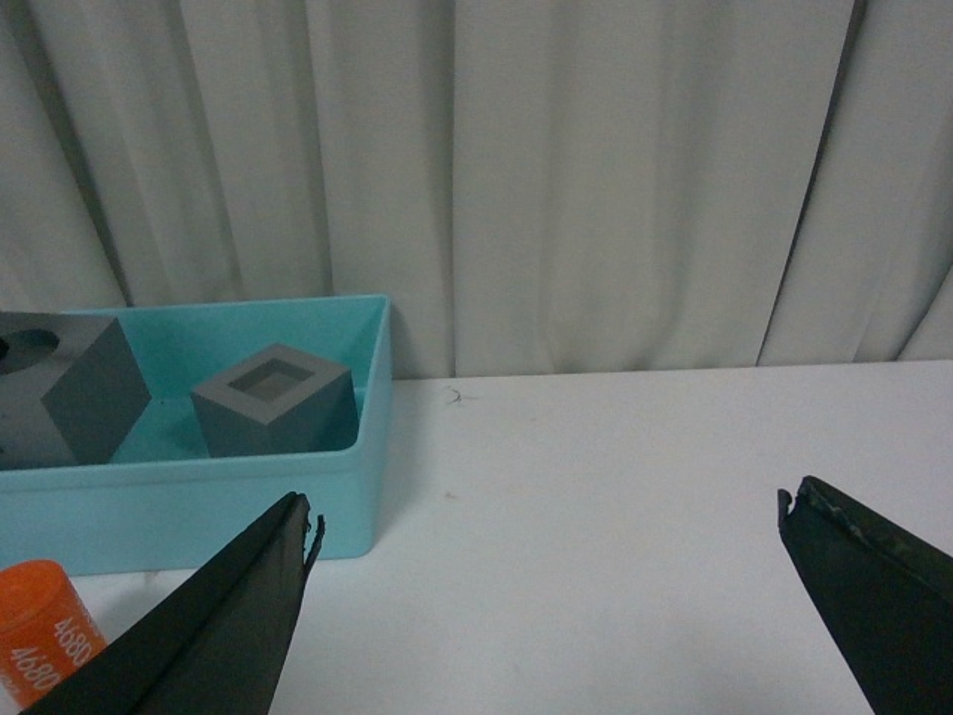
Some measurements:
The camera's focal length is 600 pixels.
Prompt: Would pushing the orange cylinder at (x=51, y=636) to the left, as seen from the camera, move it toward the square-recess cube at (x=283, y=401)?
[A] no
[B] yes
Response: A

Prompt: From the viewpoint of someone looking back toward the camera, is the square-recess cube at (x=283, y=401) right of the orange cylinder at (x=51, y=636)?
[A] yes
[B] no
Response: B

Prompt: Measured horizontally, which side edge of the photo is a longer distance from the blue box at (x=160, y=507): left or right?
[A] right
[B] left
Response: A

